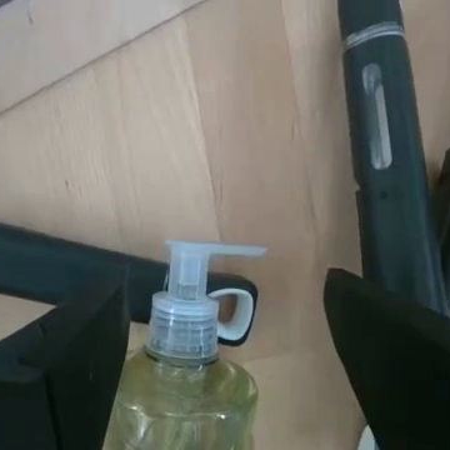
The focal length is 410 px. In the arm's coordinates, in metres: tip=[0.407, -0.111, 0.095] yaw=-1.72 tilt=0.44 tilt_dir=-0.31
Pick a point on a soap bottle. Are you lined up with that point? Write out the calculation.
Soap bottle: at (185, 356)
Going straight down, the gripper lands at: (205, 282)
Offset right in the picture ≈ -0.007 m
Offset up in the picture ≈ -0.025 m
Picture right, in the arm's axes = (cos(yaw), sin(yaw)) = (cos(-1.72), sin(-1.72)) = (-0.149, -0.989)
Picture up, in the arm's axes = (-sin(yaw), cos(yaw)) = (0.989, -0.149)
Move = offset right × picture right + offset up × picture up = -0.007 × (-0.149, -0.989) + (-0.025) × (0.989, -0.149) = (-0.024, 0.011) m
Target = tip + move = (0.407, -0.111) + (-0.024, 0.011) = (0.383, -0.100) m
Length of the move = √((-0.024)² + 0.011²) = 0.026 m
Lined up (within 0.02 m)? 0.026 ≥ 0.02, so no
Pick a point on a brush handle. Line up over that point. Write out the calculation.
Brush handle: at (35, 255)
Going straight down, the gripper lands at: (205, 282)
Offset right in the picture ≈ -0.067 m
Offset up in the picture ≈ 0.009 m
Picture right, in the arm's axes = (cos(yaw), sin(yaw)) = (cos(-1.72), sin(-1.72)) = (-0.149, -0.989)
Picture up, in the arm's axes = (-sin(yaw), cos(yaw)) = (0.989, -0.149)
Move = offset right × picture right + offset up × picture up = -0.067 × (-0.149, -0.989) + 0.009 × (0.989, -0.149) = (0.019, 0.065) m
Target = tip + move = (0.407, -0.111) + (0.019, 0.065) = (0.426, -0.046) m
Length of the move = √(0.019² + 0.065²) = 0.068 m
Lined up already (within 0.02 m)? 0.068 ≥ 0.02, so no
